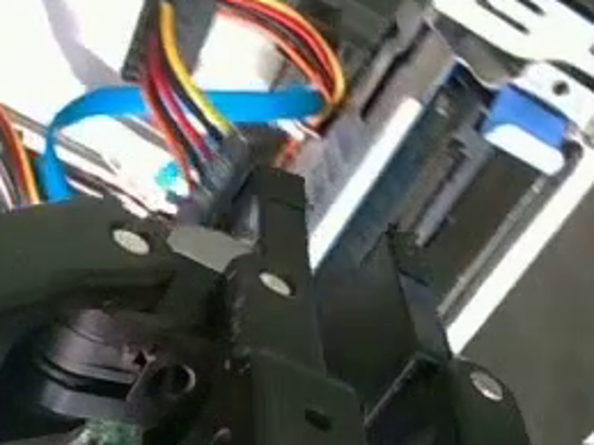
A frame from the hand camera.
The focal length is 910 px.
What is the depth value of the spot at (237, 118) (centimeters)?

23.2

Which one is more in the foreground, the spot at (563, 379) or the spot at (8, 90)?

spot at (563, 379)

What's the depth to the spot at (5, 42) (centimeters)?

33.7

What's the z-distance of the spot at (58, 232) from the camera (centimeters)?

10.6

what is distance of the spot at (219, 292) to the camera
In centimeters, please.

11.5

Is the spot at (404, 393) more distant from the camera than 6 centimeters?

yes

